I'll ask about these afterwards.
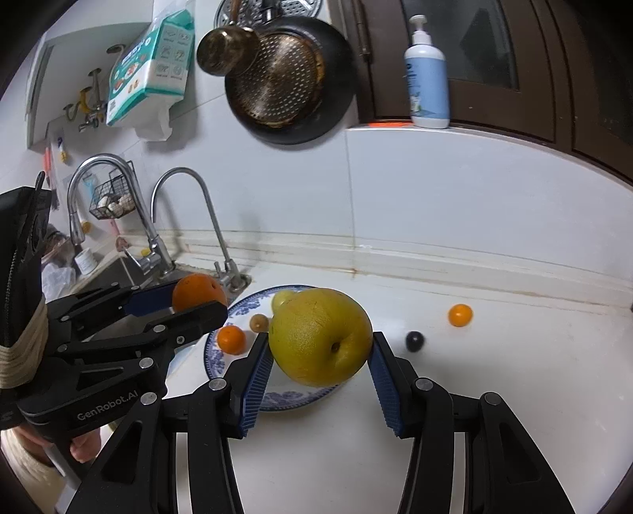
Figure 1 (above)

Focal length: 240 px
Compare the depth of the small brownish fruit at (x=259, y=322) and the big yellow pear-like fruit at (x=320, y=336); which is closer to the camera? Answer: big yellow pear-like fruit
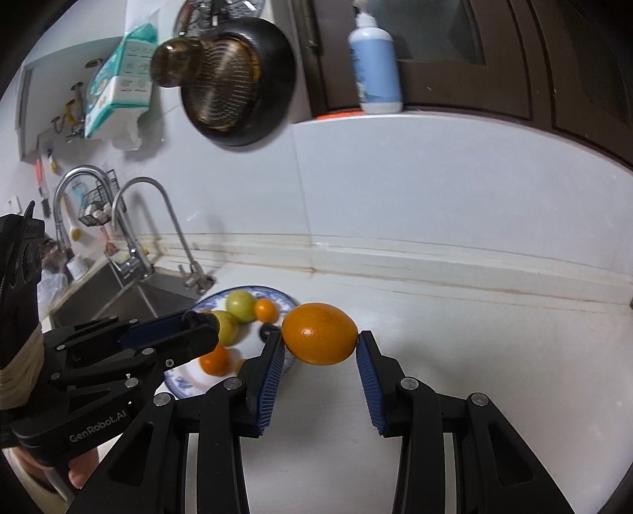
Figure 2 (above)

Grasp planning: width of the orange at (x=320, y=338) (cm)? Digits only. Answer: 3.6
